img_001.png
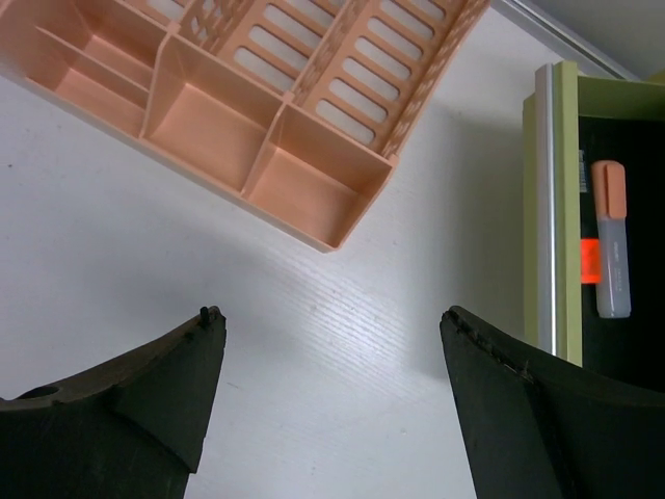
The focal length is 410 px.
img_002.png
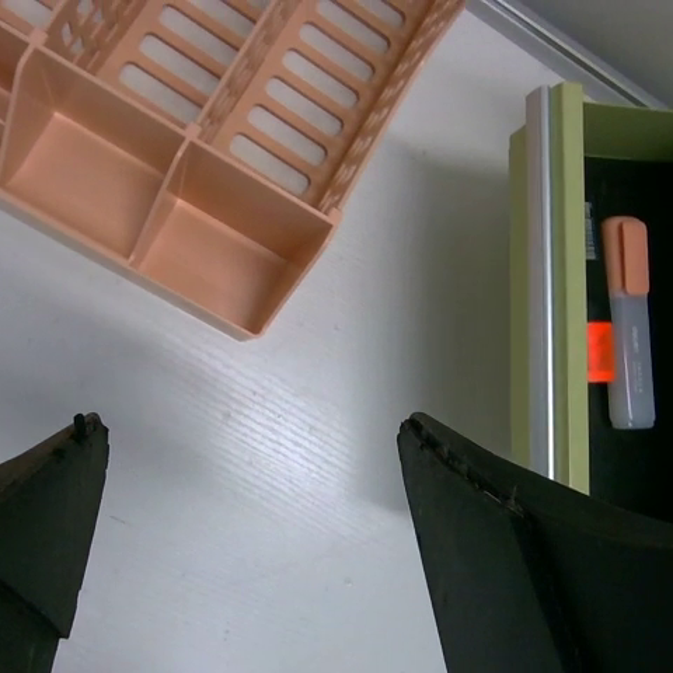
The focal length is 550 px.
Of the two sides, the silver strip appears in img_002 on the right.
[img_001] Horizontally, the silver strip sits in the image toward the right.
